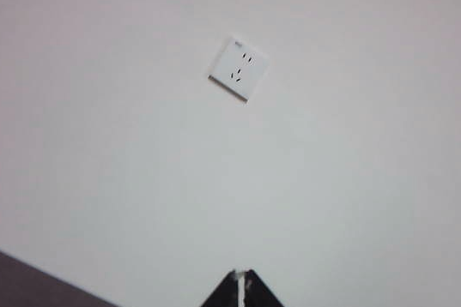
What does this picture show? It shows a white electrical outlet on a plain pale wall, with the tip of a dark gripper at the bottom.
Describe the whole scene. A mostly bare, pale wall fills the view, with a white power outlet near the top that looks tilted. A dark strip runs across the bottom left corner. Part of a black gripper shows at the bottom edge.
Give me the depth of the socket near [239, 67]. 0.73 m.
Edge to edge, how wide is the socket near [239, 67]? 0.09 m.
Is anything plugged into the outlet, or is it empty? It's empty.
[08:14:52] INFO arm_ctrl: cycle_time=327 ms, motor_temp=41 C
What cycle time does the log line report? The log line reports a cycle time of 327 ms.
